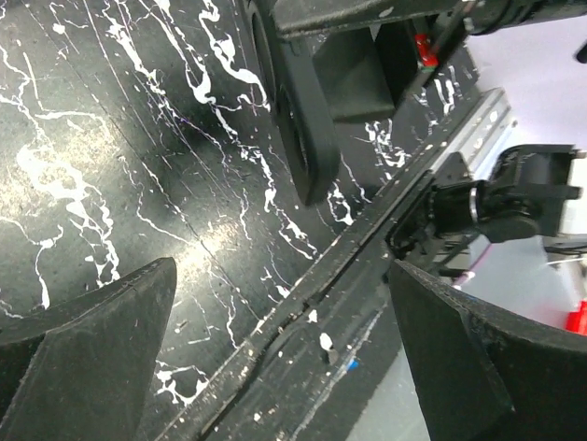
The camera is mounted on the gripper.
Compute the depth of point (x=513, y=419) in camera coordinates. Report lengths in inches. 2.8 inches
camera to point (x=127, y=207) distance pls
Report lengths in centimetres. 24.9 centimetres
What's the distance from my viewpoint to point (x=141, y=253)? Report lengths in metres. 0.252 metres
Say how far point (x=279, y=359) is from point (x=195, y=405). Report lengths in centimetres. 7.9 centimetres
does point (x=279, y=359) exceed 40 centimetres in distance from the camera Nope
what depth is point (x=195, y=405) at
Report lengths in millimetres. 267 millimetres
